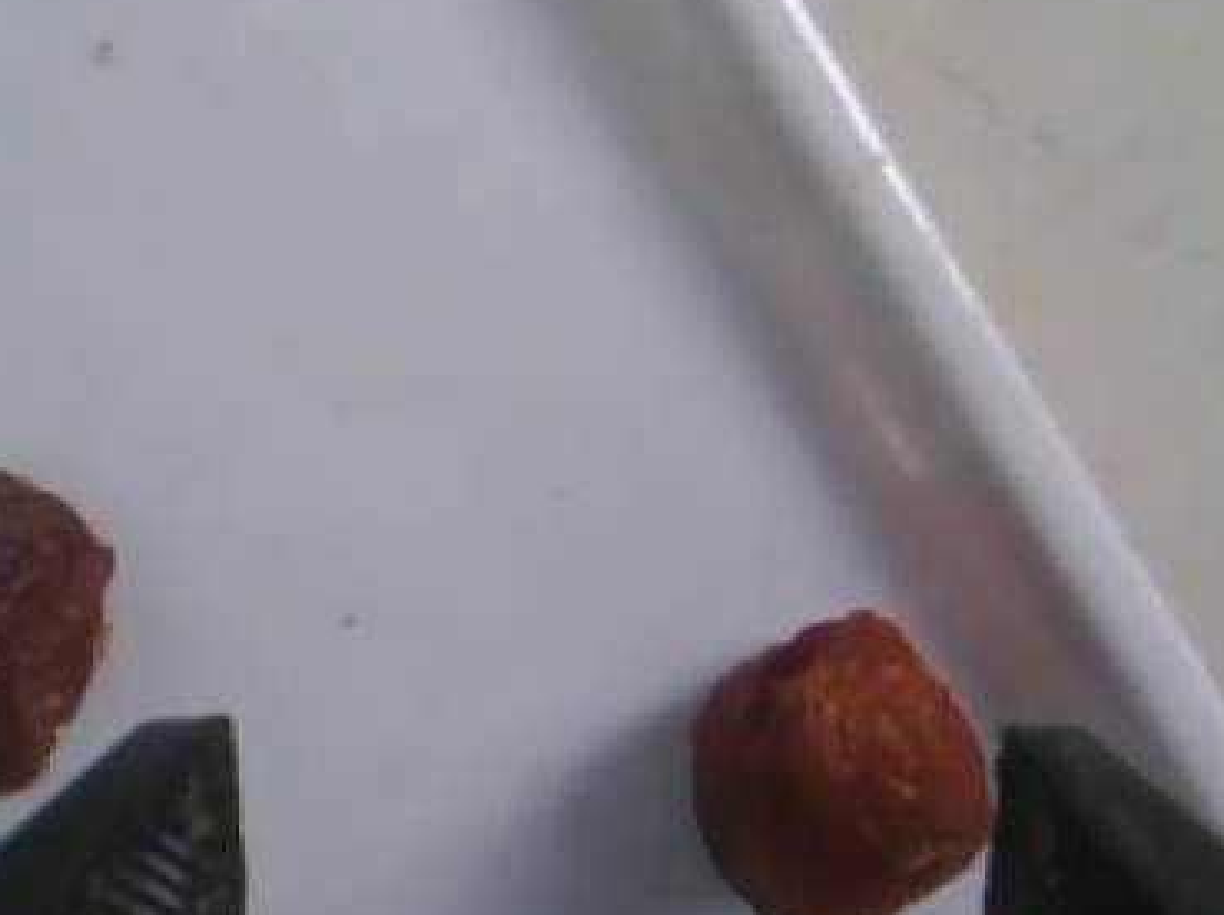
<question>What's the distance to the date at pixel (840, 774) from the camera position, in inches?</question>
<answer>5 inches</answer>
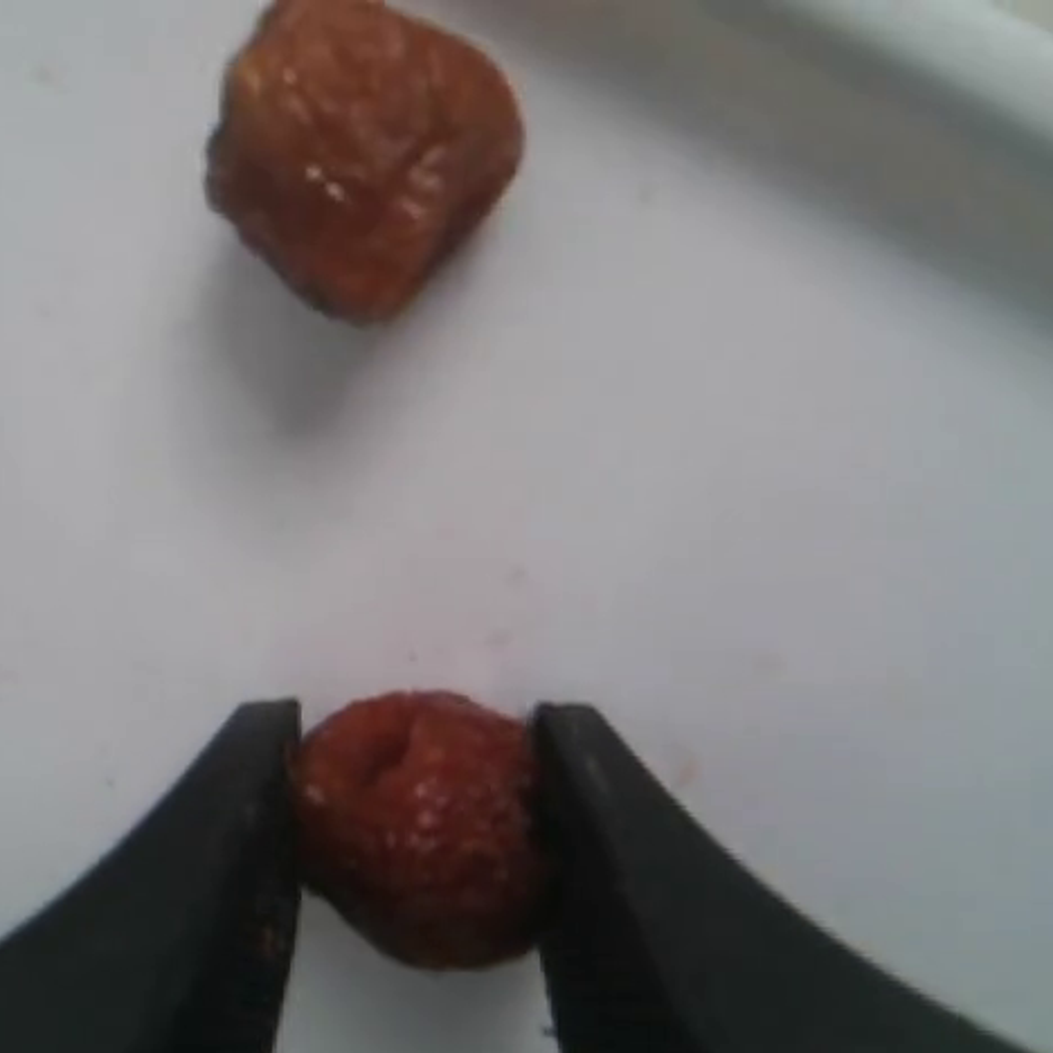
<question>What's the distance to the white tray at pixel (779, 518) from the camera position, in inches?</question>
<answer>4 inches</answer>
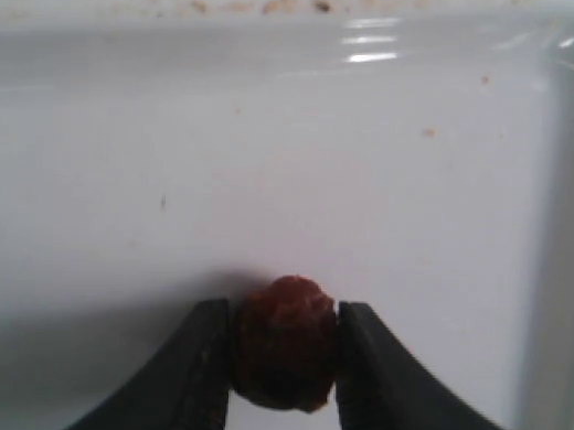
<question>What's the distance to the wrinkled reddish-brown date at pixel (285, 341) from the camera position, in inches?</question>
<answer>4 inches</answer>
